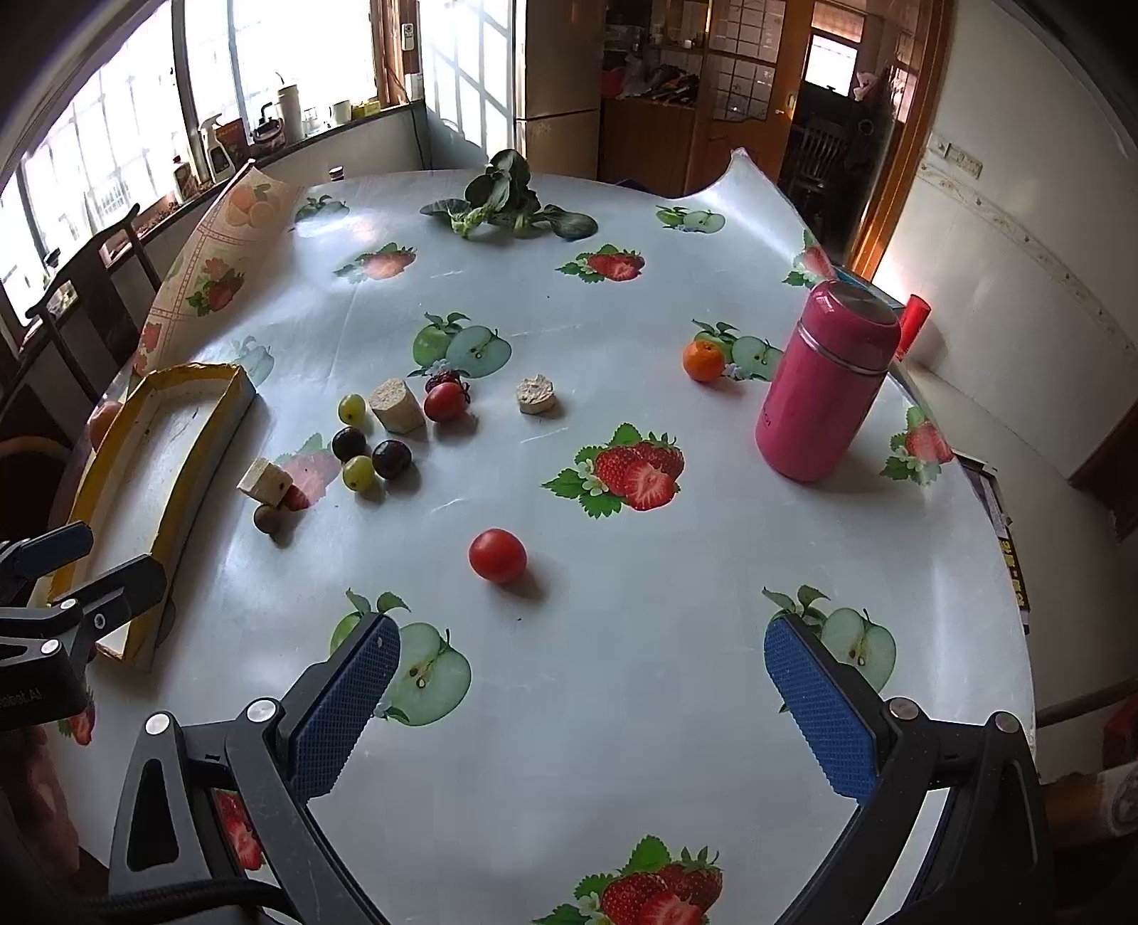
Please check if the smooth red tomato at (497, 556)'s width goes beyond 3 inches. No.
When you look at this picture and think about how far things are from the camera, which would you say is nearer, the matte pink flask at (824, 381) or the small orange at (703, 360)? The matte pink flask.
